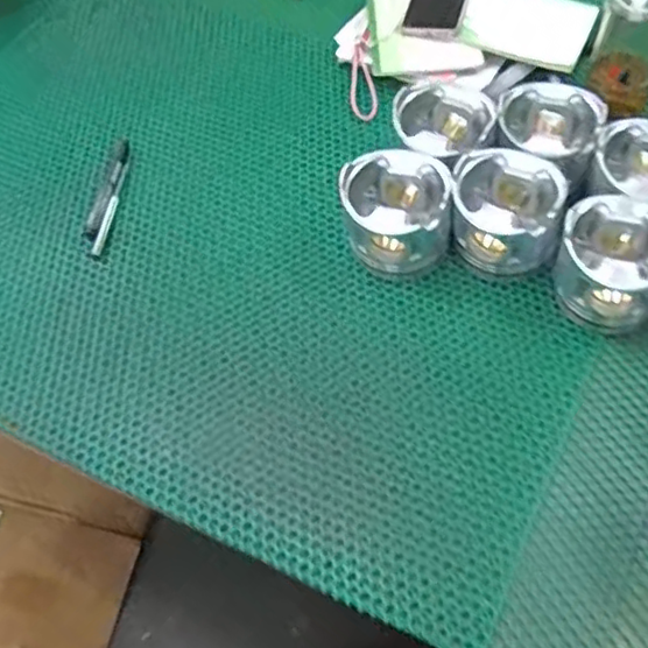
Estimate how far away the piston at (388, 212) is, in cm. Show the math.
Opposite edges: (395, 149), (395, 277)
Actual size ~ 13.8 cm
Size in pixels = 277 - 149 = 128 px
Focal length ~ 710 px
Distance from the camera = focal length * actual size / size in pixels = 710 * 13.8 / 128 = 76.5 cm
